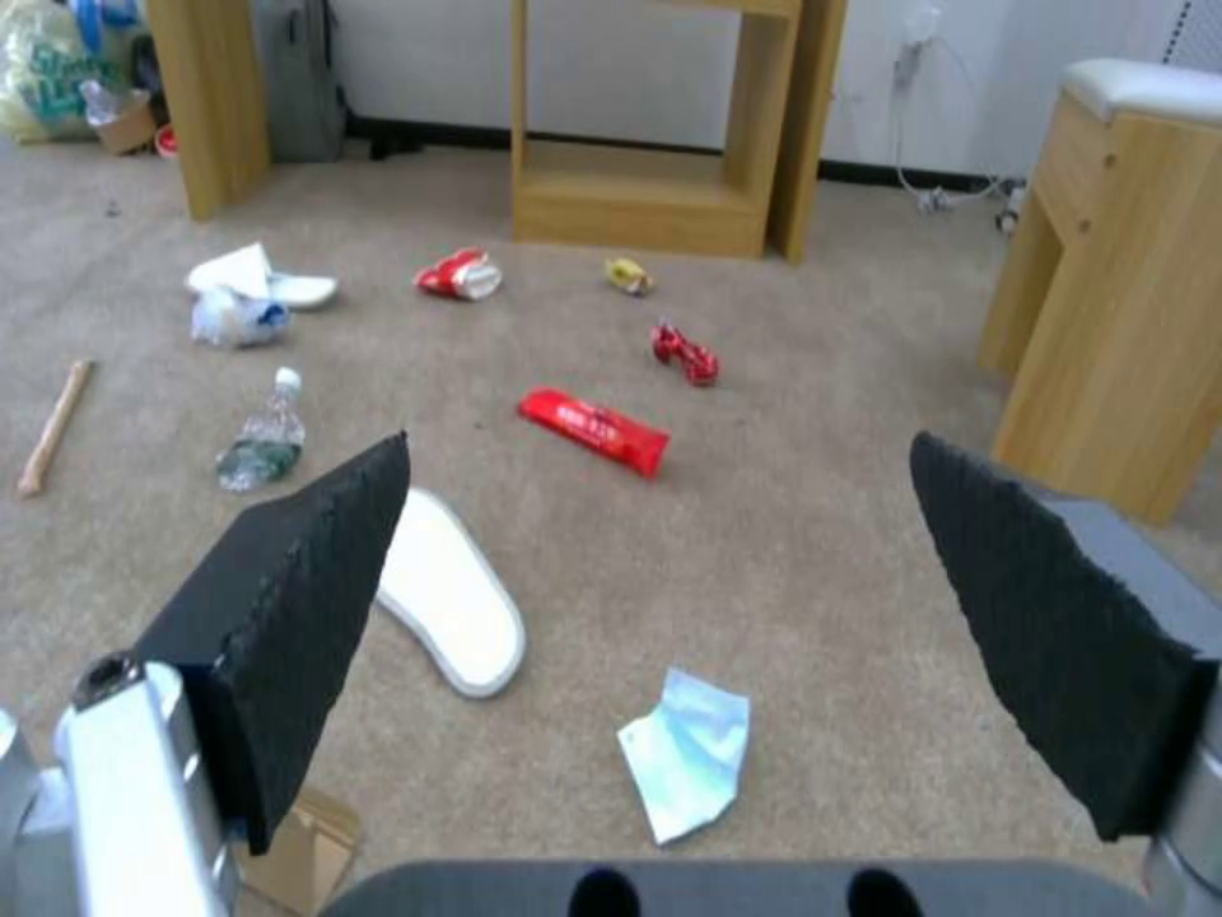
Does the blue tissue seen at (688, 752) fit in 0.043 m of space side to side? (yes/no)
No
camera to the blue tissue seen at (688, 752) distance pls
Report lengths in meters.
0.528 m
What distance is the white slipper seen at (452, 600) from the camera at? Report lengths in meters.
0.621 m
